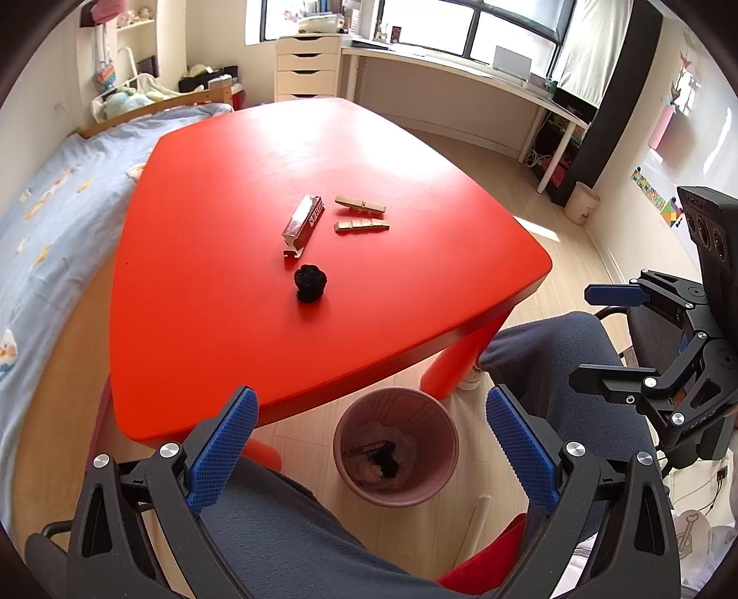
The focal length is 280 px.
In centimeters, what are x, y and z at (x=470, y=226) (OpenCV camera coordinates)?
(12.2, -10.5, 32.8)

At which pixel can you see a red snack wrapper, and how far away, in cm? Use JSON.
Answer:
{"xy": [305, 224], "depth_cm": 27.1}

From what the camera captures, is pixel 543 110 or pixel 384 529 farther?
pixel 543 110

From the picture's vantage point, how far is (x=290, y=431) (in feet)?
1.96

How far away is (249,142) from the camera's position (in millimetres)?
414

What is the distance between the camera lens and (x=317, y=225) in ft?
0.96

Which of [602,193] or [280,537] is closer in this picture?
[280,537]

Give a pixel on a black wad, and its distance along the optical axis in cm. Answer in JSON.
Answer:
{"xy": [310, 282], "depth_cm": 22.6}

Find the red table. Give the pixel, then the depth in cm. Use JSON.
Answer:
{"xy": [222, 323], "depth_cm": 21.2}

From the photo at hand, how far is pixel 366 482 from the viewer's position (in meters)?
0.52

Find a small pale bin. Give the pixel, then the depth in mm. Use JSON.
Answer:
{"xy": [582, 208], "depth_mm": 1259}

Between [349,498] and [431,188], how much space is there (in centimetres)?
62.0

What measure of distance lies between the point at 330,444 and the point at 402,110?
6.622ft

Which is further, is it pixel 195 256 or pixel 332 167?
pixel 332 167

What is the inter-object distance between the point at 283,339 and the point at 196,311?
8.8 cm

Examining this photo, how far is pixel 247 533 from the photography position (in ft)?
0.45

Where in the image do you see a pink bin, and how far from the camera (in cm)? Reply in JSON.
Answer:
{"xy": [342, 431], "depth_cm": 43.9}

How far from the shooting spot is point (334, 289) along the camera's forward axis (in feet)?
0.81

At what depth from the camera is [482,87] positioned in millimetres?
1361

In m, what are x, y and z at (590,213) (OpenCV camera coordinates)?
(1.336, -0.600, 1.281)

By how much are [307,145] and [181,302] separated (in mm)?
340

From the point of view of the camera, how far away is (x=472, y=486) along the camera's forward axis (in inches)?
22.24
